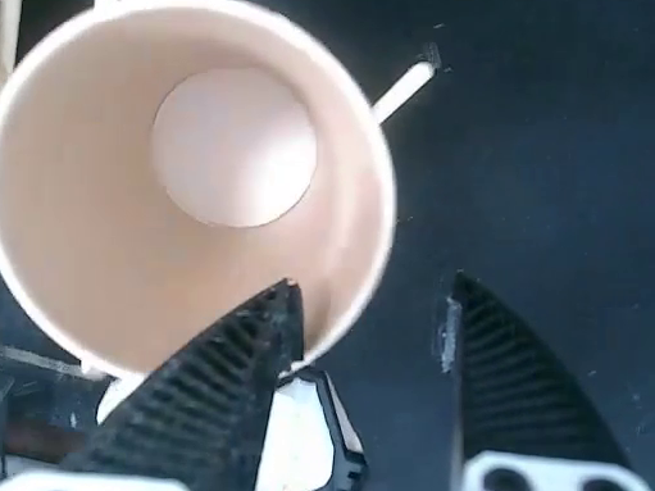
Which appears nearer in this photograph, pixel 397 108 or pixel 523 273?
pixel 397 108

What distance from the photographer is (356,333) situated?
243 millimetres

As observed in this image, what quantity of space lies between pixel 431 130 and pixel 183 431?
12.8 cm

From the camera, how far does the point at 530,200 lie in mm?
199

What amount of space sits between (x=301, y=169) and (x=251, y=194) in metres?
0.020

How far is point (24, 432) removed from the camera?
11.61 inches

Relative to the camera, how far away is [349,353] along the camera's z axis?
0.821 feet

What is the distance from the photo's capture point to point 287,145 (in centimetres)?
18.9

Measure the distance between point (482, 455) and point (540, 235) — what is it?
0.140 meters

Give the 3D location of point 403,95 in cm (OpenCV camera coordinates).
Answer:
(2.4, -4.7, 18.0)

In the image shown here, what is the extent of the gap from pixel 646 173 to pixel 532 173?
0.121ft

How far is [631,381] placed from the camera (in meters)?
0.248

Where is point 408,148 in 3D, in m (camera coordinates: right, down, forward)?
(0.027, -0.032, 0.191)

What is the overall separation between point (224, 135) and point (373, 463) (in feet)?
0.618

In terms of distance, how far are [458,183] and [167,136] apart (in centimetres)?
9.8

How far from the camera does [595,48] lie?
16.6 cm

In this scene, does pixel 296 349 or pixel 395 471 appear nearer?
pixel 296 349

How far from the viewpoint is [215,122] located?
0.185 m

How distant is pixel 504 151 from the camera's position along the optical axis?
18.8cm

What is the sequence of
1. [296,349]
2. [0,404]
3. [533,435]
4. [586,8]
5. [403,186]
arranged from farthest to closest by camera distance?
[0,404] > [403,186] > [586,8] > [296,349] > [533,435]

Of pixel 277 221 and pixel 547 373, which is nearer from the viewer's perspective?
pixel 547 373

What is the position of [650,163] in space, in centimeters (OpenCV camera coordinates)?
(10.5, -2.7, 18.7)

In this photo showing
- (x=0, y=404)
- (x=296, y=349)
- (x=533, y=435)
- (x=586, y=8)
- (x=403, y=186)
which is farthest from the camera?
(x=0, y=404)
